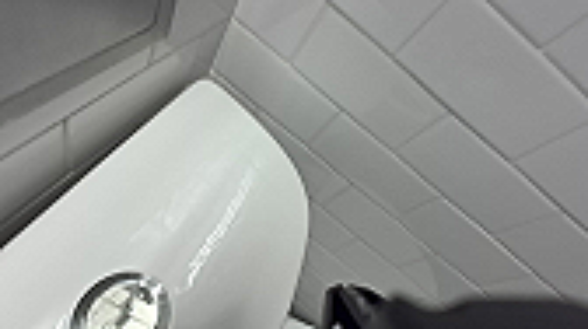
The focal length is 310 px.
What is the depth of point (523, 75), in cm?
25.4
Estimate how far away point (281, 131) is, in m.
0.406
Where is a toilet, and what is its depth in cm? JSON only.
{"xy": [162, 246], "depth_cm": 23.7}
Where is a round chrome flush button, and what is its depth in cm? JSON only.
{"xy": [124, 302], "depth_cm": 21.0}
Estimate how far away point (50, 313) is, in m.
0.191
